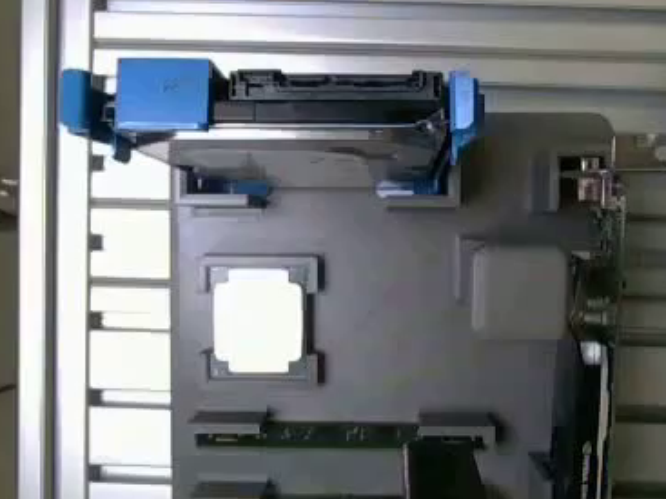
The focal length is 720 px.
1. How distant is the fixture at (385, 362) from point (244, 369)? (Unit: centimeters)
6.9 cm
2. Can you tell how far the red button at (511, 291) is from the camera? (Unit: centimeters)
Not visible
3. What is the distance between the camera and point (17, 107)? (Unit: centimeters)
127.6 cm
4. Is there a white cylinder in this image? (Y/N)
N
